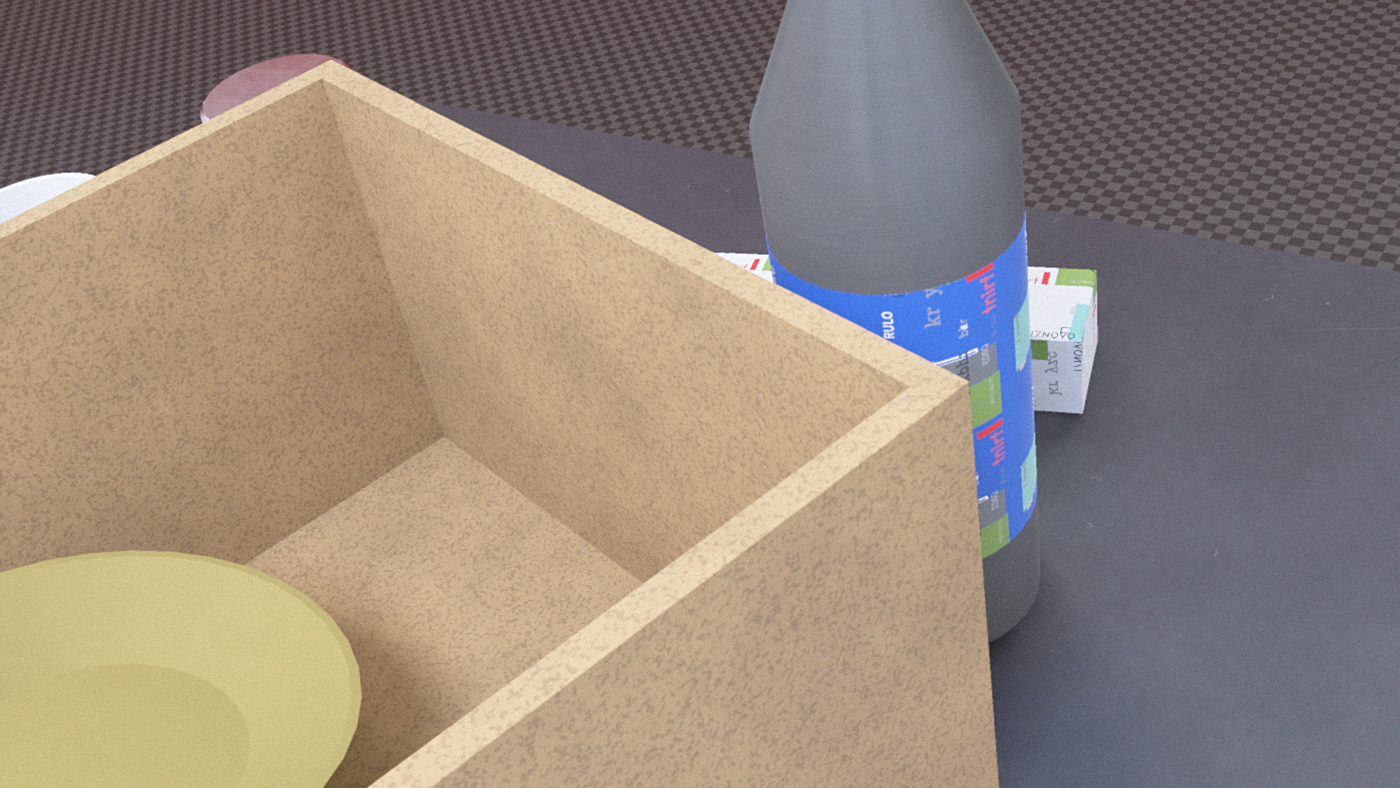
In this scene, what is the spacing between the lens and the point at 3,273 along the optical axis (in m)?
0.52

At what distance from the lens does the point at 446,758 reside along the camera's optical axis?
31.9 cm

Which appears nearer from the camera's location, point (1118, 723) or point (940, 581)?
point (940, 581)

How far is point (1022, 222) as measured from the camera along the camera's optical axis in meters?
0.46

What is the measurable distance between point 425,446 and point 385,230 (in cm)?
10.7

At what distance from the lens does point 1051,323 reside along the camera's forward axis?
610 millimetres

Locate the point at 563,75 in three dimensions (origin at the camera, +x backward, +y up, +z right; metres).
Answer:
(-2.349, 0.463, -0.198)

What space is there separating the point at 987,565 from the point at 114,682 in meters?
0.28

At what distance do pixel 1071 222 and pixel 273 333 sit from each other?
0.35 metres

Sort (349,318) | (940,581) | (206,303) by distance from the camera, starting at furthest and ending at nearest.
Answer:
(349,318), (206,303), (940,581)

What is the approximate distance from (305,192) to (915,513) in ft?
0.95

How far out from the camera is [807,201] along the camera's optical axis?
1.440 ft

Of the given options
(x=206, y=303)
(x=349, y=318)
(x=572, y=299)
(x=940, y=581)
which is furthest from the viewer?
(x=349, y=318)

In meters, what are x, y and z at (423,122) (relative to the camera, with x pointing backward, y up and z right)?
(-0.530, 0.089, -0.091)

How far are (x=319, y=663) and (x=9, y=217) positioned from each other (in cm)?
33.8

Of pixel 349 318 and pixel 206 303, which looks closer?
pixel 206 303

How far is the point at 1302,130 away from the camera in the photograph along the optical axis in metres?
1.93

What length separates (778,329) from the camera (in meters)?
0.42

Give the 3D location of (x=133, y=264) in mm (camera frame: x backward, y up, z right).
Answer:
(-548, 44, -192)

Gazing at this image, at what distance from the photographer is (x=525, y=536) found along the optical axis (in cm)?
61.5

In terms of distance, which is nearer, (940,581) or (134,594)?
(940,581)

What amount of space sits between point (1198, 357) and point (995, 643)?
0.553 ft

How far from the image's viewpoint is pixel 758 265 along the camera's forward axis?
672mm
